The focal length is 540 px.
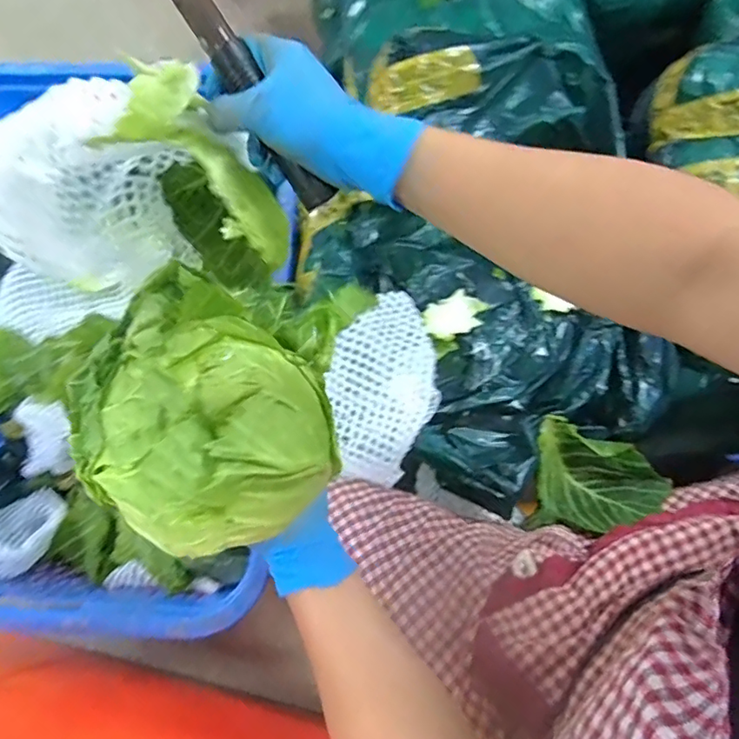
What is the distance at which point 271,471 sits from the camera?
0.929 feet

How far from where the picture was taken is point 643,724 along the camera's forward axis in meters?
0.221

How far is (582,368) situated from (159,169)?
0.493 metres

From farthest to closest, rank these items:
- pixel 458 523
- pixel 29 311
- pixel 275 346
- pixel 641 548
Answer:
pixel 29 311 > pixel 458 523 > pixel 641 548 > pixel 275 346

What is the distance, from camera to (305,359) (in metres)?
0.347

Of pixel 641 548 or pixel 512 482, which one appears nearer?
pixel 641 548

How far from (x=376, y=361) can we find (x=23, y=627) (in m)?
0.511

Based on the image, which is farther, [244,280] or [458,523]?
[458,523]

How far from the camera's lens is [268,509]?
0.310 metres

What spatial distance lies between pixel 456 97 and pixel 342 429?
40.9 cm

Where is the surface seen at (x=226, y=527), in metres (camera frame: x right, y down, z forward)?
(-0.079, 0.087, 0.298)

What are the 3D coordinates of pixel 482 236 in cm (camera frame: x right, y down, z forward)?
(6.8, -8.0, 32.5)

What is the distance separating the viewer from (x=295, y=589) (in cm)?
41.0

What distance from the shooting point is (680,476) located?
0.806 metres

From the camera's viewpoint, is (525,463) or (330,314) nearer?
(330,314)

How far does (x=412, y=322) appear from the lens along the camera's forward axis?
2.040 ft

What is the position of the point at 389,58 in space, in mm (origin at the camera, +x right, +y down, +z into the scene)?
(24, -364, 633)

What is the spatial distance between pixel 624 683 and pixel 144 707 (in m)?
0.646

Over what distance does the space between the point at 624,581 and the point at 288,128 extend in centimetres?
45.5

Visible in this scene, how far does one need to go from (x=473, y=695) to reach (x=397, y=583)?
0.343ft

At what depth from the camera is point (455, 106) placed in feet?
2.103

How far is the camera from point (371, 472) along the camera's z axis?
0.560 metres

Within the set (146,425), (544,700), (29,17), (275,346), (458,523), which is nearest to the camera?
(146,425)
